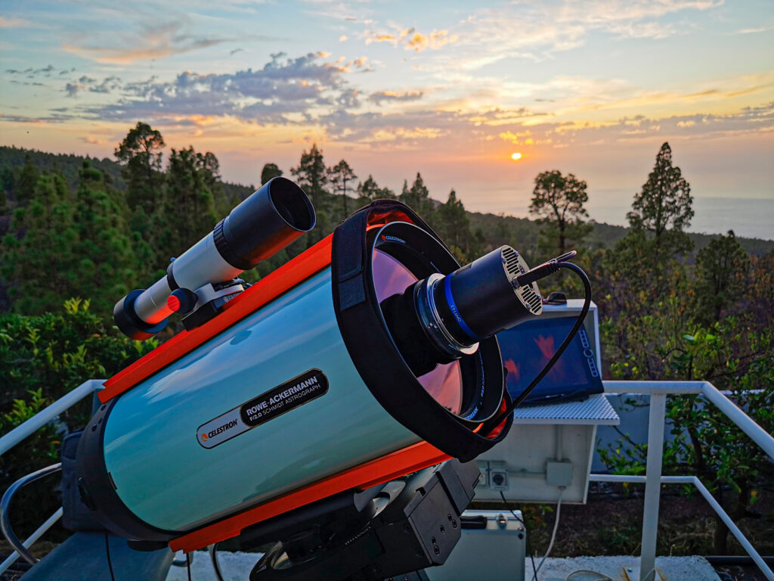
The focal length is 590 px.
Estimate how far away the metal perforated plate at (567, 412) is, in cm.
195.8
